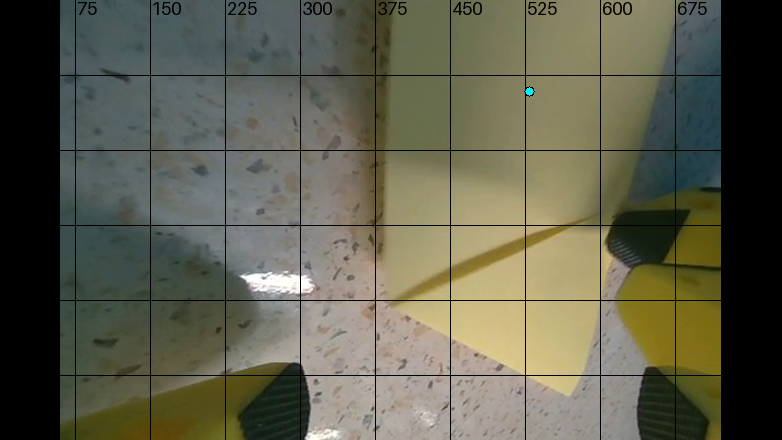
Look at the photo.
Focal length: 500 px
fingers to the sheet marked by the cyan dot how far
about 0.066 m

